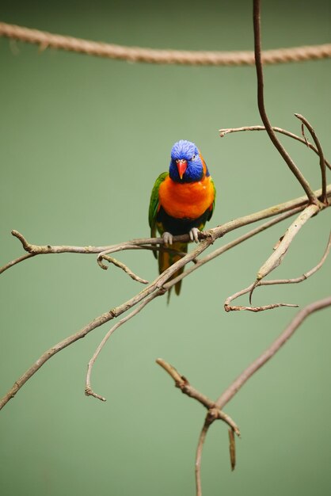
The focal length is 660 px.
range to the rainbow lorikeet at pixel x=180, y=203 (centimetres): 111.9
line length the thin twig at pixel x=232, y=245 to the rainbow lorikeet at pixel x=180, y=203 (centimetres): 23.6
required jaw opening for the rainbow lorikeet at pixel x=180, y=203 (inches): 4.2
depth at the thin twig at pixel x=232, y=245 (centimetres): 90.4
